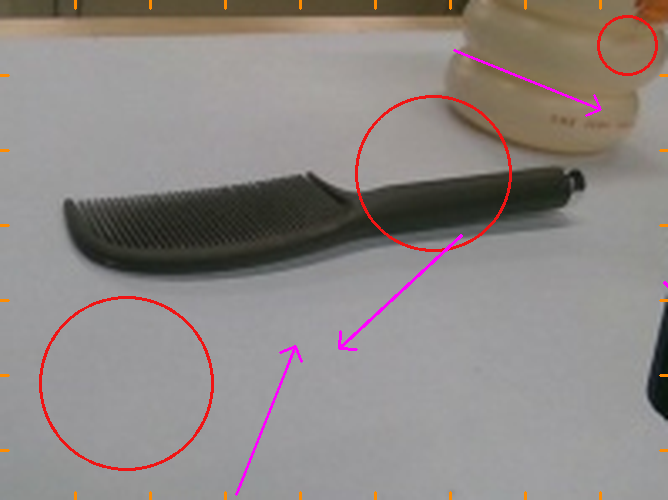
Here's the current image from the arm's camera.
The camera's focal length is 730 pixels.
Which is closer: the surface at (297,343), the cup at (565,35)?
The surface at (297,343)
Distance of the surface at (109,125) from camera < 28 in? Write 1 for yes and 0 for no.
1
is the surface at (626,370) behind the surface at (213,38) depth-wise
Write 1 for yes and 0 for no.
0
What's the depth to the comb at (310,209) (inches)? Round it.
11 in
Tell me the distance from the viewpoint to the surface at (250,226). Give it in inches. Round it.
10 in
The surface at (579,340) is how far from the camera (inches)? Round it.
10 in
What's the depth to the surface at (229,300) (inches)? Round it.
9 in
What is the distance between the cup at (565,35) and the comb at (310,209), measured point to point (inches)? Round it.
7 in
